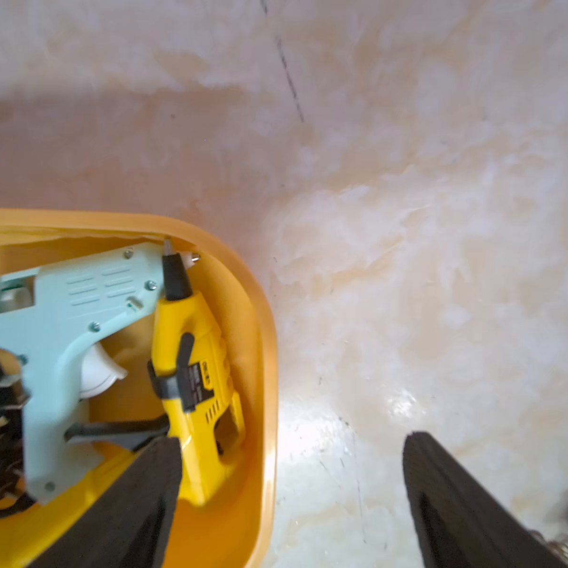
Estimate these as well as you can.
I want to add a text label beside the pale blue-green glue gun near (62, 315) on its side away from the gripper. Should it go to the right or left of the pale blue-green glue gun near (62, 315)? left
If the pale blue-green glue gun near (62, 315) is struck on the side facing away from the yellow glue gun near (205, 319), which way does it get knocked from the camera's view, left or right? right
